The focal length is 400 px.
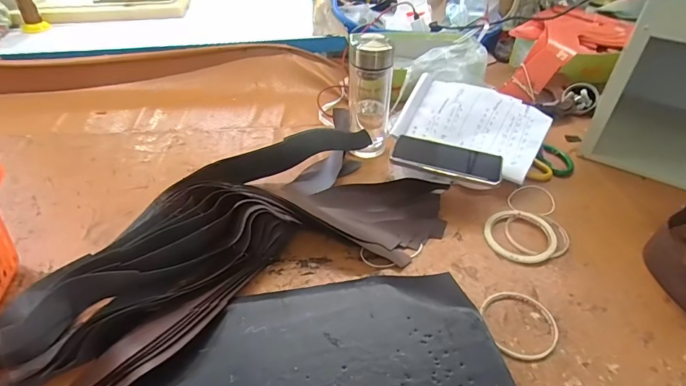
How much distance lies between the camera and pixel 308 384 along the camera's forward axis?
39.8 centimetres

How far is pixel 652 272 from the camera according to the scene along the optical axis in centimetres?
52.7

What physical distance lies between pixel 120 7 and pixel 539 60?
3.394 ft

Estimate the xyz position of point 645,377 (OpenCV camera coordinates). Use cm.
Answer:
(31.8, 19.4, 42.7)

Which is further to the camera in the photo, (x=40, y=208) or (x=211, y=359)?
(x=40, y=208)

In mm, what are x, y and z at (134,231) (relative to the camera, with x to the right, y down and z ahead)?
(-267, 49, 513)

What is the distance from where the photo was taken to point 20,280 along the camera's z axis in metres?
0.51

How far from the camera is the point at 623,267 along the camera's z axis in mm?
546

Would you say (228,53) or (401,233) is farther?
(228,53)

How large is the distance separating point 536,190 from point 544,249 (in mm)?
139

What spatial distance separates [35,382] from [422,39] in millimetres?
989

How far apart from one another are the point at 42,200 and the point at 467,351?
2.124ft

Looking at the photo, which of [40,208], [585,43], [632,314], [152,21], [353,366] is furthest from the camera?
[152,21]

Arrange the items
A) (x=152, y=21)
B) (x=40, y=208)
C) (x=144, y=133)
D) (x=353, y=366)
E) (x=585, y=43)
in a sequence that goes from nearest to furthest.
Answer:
1. (x=353, y=366)
2. (x=40, y=208)
3. (x=144, y=133)
4. (x=585, y=43)
5. (x=152, y=21)

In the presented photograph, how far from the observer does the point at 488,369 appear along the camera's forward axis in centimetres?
41.2

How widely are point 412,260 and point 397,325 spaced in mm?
115

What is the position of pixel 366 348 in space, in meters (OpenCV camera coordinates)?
(0.025, 0.164, 0.428)

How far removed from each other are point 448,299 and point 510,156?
11.21 inches

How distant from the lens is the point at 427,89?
0.73 metres

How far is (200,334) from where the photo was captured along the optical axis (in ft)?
1.43

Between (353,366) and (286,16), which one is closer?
(353,366)

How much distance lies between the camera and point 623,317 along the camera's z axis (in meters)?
0.49

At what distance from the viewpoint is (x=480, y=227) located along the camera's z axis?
59.0 cm
